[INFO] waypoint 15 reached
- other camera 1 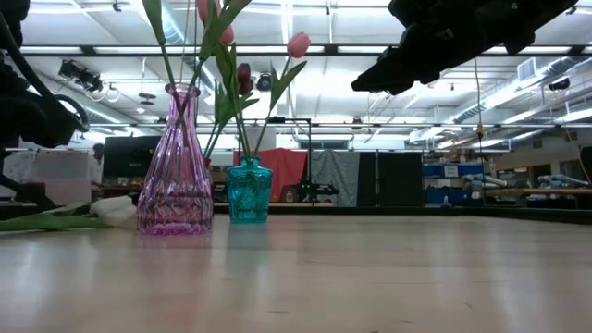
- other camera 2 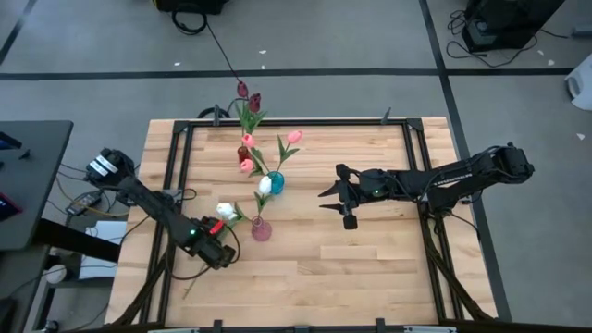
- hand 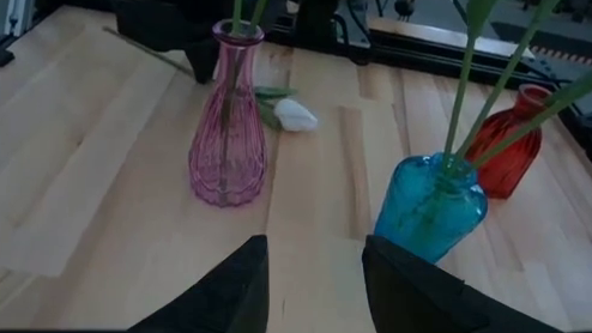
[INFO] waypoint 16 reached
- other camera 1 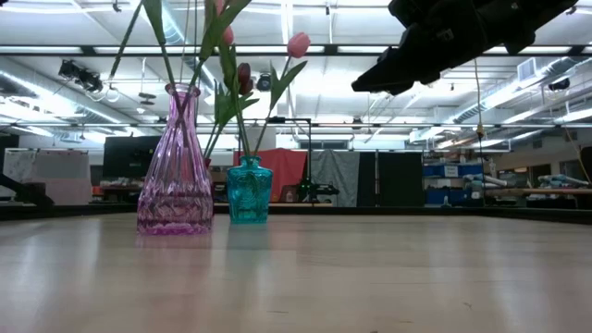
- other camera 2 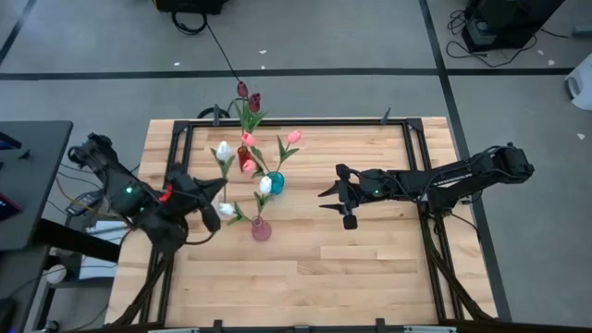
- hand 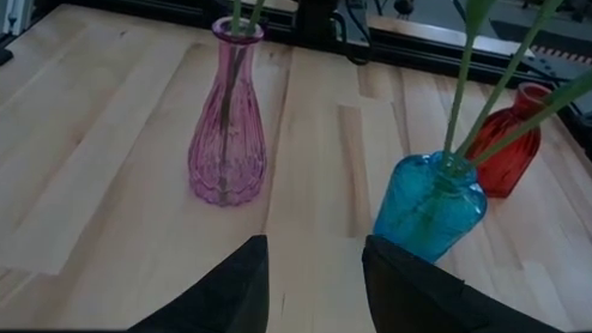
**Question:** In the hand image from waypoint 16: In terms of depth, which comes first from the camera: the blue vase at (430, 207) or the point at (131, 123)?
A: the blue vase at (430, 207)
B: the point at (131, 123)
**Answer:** A: the blue vase at (430, 207)

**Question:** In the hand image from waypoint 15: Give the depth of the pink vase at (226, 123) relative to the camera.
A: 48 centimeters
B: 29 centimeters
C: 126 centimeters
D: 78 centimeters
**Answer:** B: 29 centimeters

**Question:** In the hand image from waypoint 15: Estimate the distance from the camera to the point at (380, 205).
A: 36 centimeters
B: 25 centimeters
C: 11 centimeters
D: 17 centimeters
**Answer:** A: 36 centimeters

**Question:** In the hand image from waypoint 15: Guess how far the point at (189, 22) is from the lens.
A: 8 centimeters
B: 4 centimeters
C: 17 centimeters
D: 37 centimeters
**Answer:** D: 37 centimeters

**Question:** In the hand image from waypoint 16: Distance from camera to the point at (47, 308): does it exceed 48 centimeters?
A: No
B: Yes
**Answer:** A: No

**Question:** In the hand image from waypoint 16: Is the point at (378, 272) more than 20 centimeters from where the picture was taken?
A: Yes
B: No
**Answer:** B: No

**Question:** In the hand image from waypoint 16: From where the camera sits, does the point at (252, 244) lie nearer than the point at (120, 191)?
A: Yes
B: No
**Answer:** A: Yes

